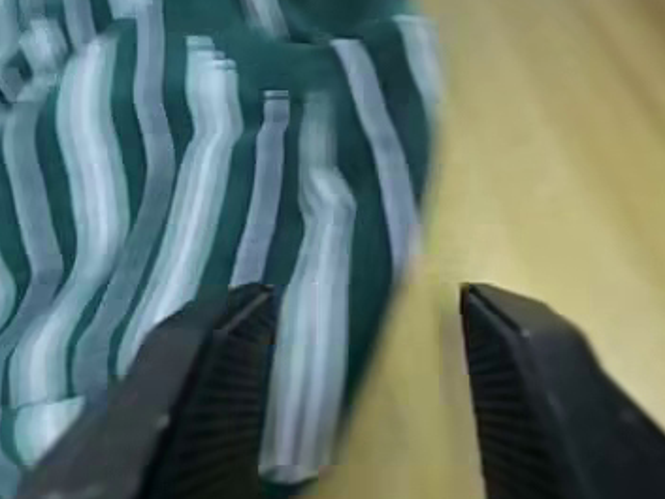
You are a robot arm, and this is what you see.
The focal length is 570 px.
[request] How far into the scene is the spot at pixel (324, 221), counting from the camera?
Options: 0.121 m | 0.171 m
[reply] 0.121 m
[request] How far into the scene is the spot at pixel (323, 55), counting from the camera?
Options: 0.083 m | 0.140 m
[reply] 0.140 m
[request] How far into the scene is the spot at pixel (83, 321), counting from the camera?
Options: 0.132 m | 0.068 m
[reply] 0.132 m
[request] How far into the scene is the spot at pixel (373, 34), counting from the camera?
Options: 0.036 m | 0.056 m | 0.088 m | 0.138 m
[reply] 0.138 m
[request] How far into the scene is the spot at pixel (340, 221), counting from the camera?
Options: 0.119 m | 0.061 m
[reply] 0.119 m
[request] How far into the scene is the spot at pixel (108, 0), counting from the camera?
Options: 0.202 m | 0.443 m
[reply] 0.202 m
